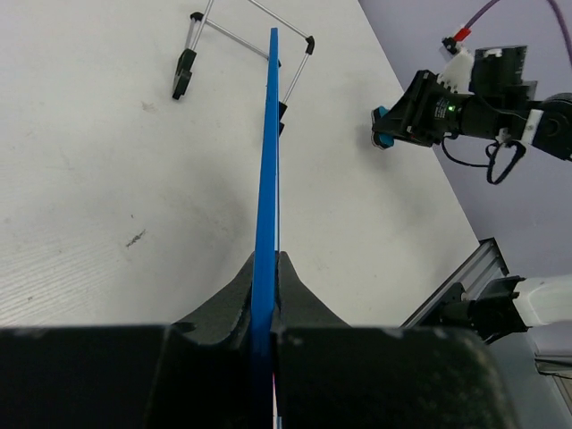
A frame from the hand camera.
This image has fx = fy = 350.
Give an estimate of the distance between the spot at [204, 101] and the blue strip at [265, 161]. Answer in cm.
39.6
